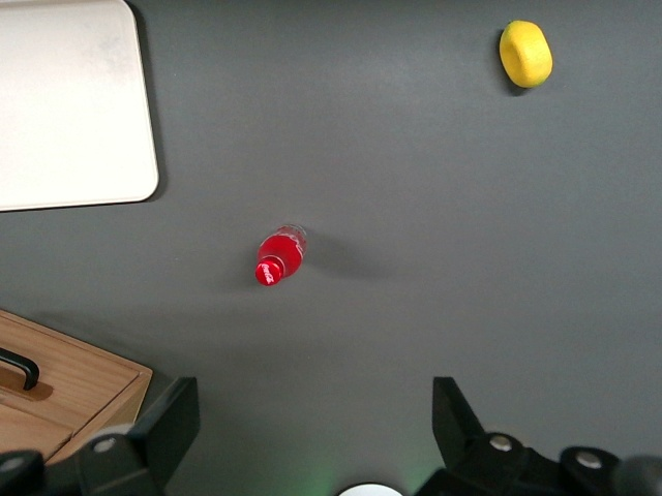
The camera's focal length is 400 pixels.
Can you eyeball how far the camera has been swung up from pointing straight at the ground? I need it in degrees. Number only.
11
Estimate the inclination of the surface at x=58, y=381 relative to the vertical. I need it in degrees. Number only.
2
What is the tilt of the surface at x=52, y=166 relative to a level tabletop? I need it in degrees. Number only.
0
